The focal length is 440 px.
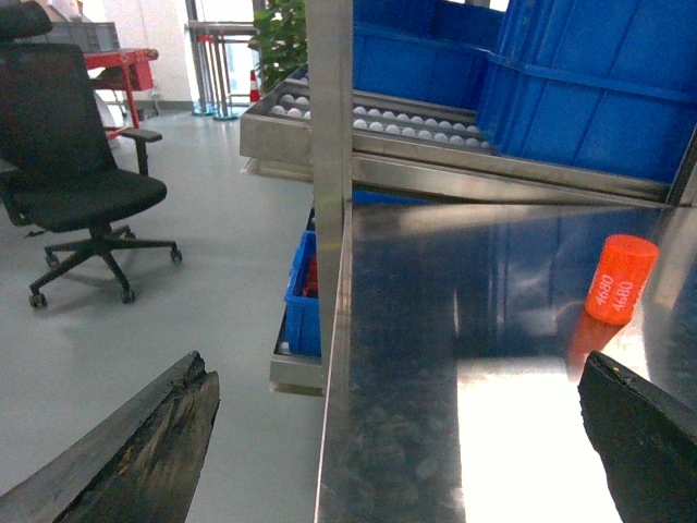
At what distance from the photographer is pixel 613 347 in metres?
0.426

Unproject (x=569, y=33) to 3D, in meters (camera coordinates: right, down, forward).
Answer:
(0.348, -0.392, 0.712)

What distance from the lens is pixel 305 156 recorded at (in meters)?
0.757

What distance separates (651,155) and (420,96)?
0.609 meters

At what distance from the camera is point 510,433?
0.334m

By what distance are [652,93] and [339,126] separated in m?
0.534

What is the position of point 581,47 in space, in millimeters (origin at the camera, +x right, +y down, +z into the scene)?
(372, -373, 720)

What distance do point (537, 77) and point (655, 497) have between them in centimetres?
80.4

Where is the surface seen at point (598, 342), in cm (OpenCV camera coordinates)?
(24.0, 7.2, 43.2)

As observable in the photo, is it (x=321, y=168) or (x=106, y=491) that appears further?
(x=321, y=168)

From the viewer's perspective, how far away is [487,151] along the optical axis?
87.2 centimetres

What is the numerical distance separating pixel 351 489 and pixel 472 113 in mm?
1091

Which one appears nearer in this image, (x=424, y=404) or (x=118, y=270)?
(x=424, y=404)

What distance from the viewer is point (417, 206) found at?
738 millimetres

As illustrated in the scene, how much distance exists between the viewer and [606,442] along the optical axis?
91 mm

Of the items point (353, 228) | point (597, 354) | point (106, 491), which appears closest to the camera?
point (106, 491)

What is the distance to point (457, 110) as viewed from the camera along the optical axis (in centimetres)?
116.8

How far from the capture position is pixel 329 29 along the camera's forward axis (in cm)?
61.0

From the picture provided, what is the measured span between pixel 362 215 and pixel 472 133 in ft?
1.706

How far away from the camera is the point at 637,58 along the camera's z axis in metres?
0.722

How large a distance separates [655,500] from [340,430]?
0.279m

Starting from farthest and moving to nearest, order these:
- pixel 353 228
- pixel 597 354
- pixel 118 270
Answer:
pixel 118 270 → pixel 353 228 → pixel 597 354

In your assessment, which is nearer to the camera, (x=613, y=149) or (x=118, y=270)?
(x=613, y=149)
